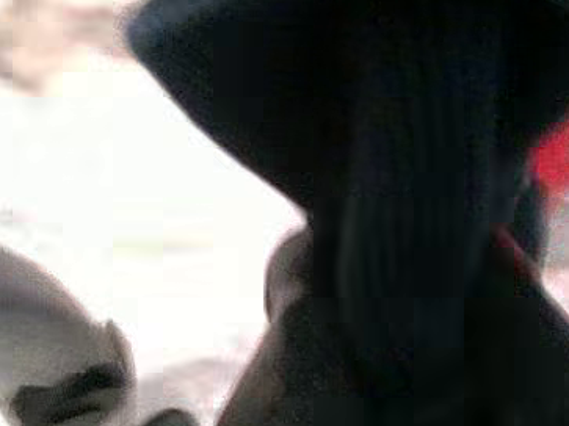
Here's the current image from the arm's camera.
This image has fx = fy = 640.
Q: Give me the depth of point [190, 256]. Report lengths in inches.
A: Approximately 33.4 inches.
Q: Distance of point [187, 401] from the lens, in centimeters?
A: Somewhere near 73.7 centimeters.
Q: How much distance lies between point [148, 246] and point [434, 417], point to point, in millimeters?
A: Looks like 827 millimeters.
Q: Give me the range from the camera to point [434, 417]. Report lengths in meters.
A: Around 0.058 meters.
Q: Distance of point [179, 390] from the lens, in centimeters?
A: Roughly 74.6 centimeters.
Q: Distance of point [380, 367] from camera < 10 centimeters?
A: Yes
